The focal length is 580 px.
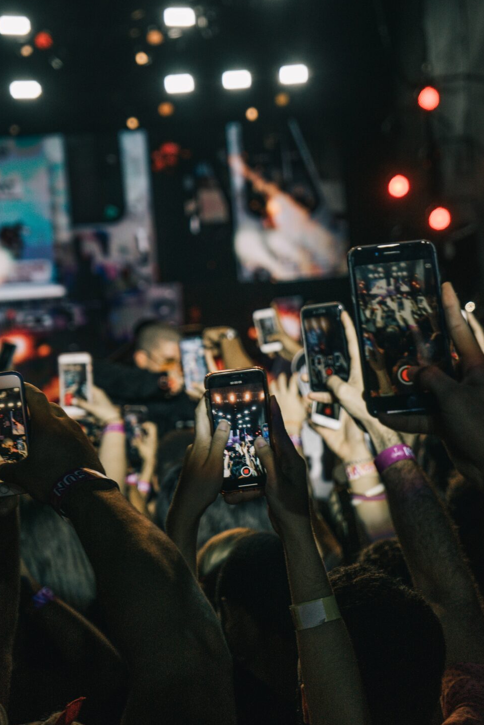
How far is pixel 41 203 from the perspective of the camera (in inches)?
339

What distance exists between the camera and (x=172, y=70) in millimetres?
6630

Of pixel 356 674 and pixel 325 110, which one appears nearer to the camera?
pixel 356 674

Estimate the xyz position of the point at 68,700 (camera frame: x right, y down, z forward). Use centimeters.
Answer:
(-50, 98, 169)

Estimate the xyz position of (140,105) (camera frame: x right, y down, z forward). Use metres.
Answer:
(-1.40, -3.55, 8.04)

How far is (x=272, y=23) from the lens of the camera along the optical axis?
8086 millimetres

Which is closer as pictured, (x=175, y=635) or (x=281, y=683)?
(x=175, y=635)

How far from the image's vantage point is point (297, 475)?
3.94ft

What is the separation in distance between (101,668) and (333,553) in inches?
31.4

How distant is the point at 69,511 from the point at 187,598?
10.6 inches

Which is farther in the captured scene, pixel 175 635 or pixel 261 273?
pixel 261 273

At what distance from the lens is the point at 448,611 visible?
1413 millimetres

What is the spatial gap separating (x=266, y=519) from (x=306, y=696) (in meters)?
1.20

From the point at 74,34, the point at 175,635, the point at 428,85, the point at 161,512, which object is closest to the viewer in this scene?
the point at 175,635

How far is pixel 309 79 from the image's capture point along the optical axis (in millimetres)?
6726

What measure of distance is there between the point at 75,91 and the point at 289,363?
20.0 feet

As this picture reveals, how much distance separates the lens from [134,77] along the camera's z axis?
26.0 feet

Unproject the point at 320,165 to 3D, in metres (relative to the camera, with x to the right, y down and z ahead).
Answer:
(1.17, -2.95, 8.73)

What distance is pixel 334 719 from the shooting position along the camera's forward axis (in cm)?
103

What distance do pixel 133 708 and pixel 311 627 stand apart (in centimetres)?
34

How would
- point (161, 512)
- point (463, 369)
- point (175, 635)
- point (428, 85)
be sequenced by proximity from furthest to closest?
point (428, 85)
point (161, 512)
point (463, 369)
point (175, 635)

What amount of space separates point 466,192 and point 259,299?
3.41m

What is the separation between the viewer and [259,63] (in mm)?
8134
